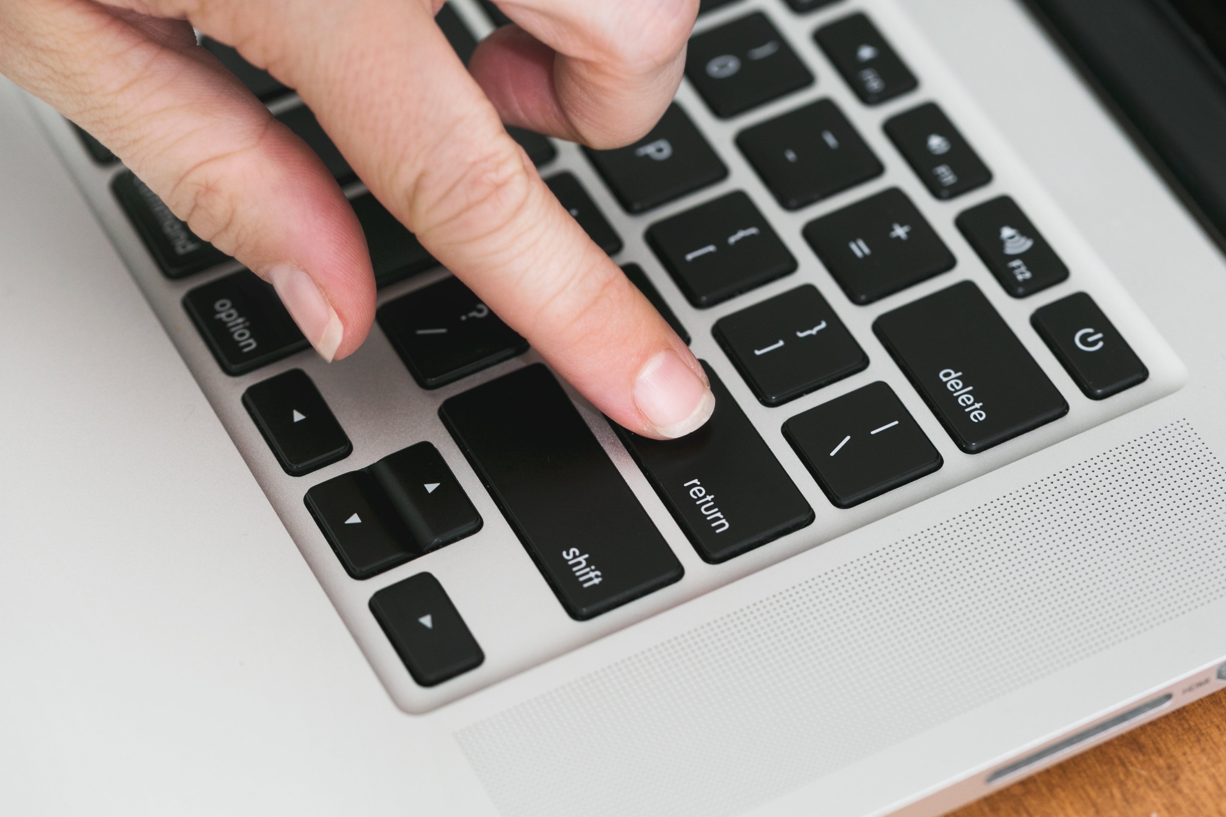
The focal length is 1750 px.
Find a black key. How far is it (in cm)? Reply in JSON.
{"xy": [559, 491], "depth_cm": 25.6}
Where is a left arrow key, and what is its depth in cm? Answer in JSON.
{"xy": [297, 423], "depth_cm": 26.2}
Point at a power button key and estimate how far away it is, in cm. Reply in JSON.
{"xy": [1089, 347], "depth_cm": 26.4}
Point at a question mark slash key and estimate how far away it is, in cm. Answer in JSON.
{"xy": [446, 333], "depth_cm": 27.0}
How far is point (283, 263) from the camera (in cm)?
25.3
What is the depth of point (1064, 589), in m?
0.246
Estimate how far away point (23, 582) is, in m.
0.249
